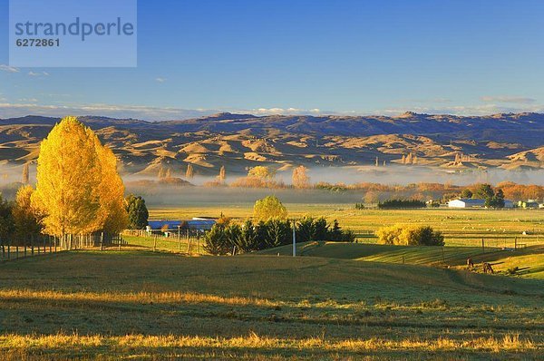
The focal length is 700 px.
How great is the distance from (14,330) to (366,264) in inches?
1827

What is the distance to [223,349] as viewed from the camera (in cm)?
2398

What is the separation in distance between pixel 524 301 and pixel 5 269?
4108cm

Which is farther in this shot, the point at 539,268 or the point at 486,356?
the point at 539,268

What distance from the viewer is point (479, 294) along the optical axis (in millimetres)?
53344

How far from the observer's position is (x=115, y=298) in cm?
3875

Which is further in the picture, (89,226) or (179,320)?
(89,226)

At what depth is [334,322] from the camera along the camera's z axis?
3419 cm

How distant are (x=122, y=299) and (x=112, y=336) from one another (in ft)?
40.4

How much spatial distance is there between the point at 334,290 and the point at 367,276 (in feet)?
36.3

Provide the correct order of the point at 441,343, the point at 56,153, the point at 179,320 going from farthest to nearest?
the point at 56,153, the point at 179,320, the point at 441,343

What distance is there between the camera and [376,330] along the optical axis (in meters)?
31.2

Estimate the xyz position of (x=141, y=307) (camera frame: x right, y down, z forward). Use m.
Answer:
(-6.77, 6.58, 36.41)

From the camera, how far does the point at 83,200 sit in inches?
3071

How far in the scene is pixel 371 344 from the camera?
26.0 meters

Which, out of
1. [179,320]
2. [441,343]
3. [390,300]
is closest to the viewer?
[441,343]

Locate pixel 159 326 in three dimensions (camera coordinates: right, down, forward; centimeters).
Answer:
(-485, 625, 3005)

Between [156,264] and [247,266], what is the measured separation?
8453 mm

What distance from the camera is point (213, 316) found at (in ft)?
114

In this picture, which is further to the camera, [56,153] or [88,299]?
[56,153]

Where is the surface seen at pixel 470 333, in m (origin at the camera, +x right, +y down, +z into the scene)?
(8.69, 6.70, 30.70)

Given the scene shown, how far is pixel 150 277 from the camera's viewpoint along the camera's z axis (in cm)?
5369

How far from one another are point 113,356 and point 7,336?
575cm
